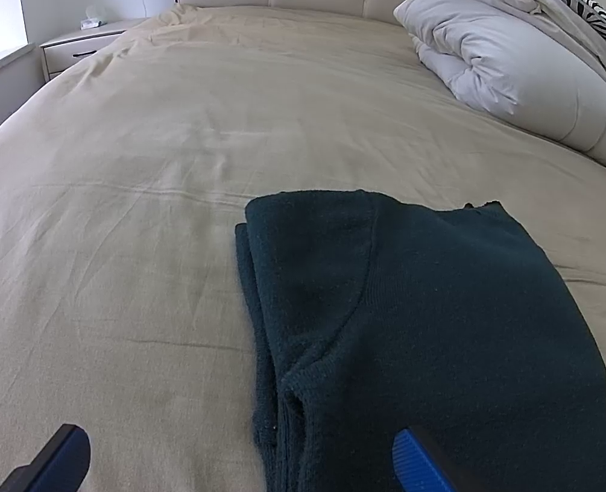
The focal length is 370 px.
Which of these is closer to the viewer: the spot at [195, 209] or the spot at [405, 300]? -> The spot at [405, 300]
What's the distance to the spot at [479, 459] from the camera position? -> 0.144 metres
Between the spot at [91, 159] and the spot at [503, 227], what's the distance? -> 0.387 metres
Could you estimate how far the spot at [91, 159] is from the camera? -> 0.308 metres
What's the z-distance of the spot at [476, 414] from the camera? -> 0.161 metres
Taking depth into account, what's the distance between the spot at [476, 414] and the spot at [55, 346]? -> 0.229 metres
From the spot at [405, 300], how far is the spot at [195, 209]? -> 0.164 metres
